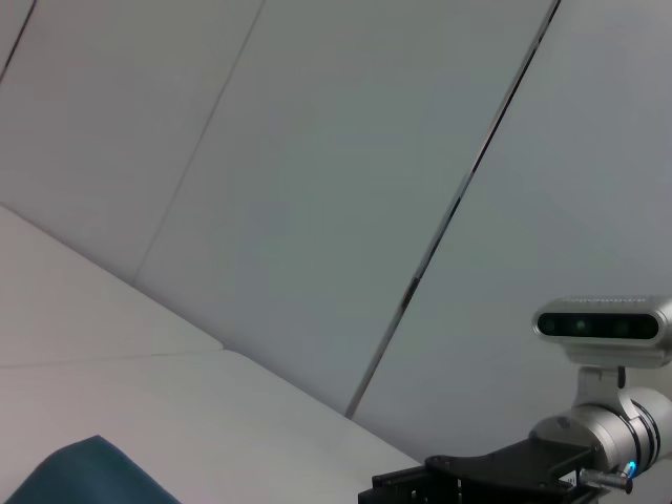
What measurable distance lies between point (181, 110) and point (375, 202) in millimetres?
328

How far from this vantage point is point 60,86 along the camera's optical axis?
1005 millimetres

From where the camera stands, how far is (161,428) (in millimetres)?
540

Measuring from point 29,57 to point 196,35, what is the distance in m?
0.300

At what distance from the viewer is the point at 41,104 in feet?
3.334

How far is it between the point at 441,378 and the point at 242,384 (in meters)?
0.241

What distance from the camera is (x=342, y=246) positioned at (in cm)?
83.5

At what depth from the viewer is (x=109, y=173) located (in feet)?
3.184

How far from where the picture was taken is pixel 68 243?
3.236ft

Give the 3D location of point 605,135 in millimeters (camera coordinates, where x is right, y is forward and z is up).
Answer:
(315, 737, 138)

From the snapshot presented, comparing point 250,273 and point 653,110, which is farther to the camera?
point 250,273

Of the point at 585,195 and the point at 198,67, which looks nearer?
the point at 585,195

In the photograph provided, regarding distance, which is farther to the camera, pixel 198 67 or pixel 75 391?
pixel 198 67

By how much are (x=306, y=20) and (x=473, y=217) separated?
0.353 m

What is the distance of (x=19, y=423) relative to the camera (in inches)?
17.52

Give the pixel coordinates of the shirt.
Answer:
[85,478]

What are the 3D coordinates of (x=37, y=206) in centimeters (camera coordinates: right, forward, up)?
(-45.7, 101.2, 8.0)

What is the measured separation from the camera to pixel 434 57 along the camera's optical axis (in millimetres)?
807
